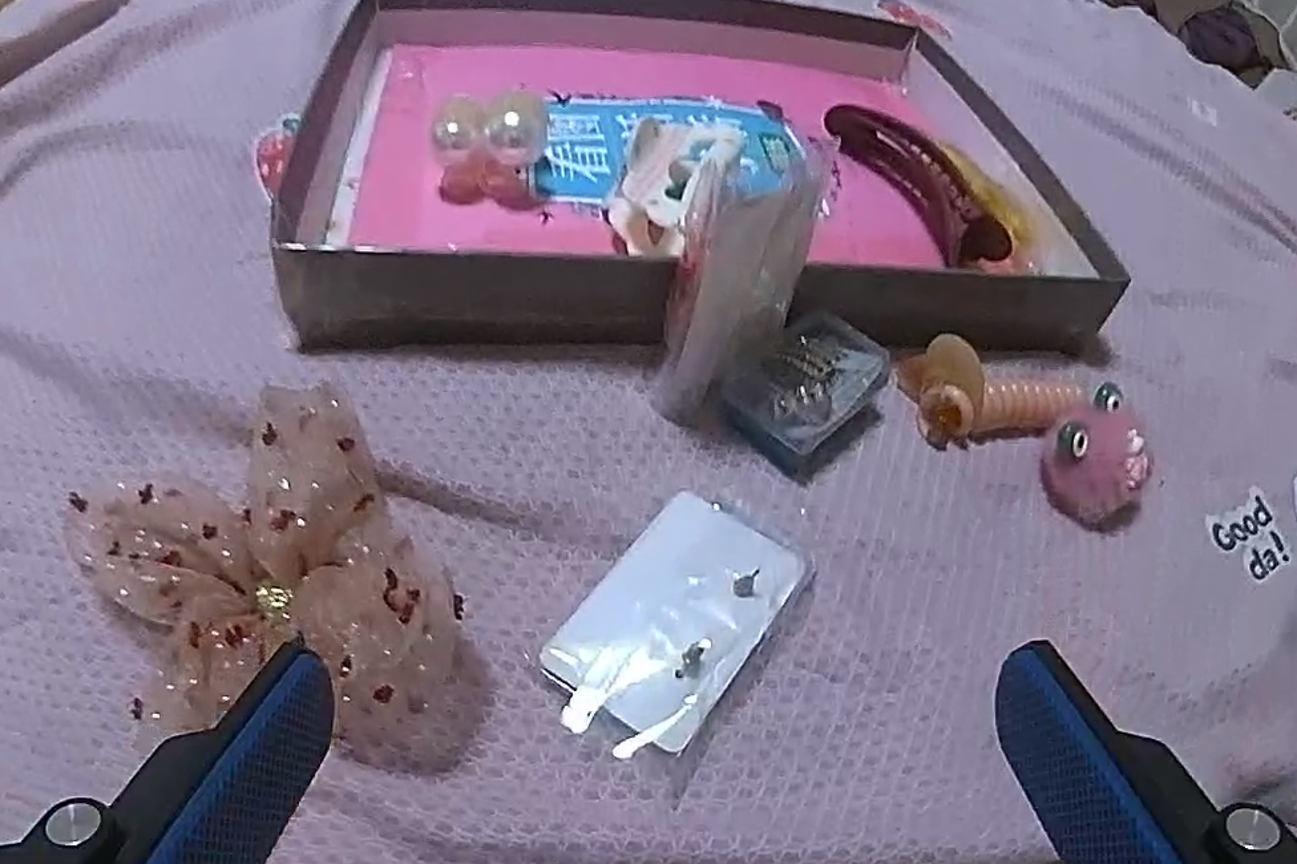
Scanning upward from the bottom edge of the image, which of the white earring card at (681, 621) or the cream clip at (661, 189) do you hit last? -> The cream clip.
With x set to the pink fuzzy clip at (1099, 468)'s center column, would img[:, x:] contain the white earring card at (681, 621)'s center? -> No.
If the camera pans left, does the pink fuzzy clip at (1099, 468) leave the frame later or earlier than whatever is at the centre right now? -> Earlier.
